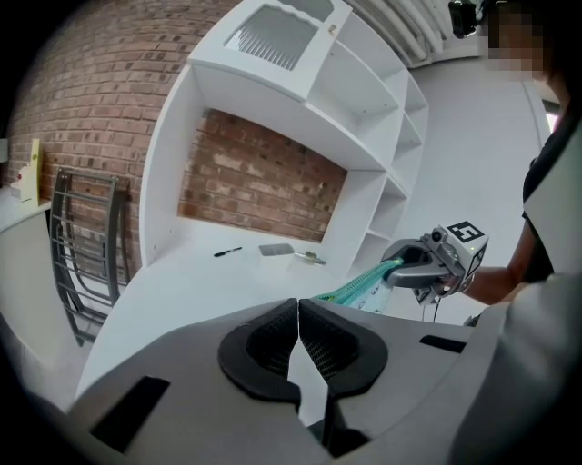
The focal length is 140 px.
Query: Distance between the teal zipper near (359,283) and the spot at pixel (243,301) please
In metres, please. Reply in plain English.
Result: About 0.283 meters, straight-line.
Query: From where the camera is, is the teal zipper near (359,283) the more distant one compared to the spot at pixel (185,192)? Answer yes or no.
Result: No
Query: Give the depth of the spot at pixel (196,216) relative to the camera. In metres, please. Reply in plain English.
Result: That's 0.528 meters.
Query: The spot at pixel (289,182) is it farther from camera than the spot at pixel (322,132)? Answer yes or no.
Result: Yes
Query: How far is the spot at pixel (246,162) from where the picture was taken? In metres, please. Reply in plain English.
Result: The depth is 0.537 meters.
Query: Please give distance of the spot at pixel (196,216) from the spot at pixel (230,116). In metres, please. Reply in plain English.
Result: Looks like 0.448 meters.
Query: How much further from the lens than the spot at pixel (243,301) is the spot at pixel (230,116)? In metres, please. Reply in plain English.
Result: 0.129 meters more distance.
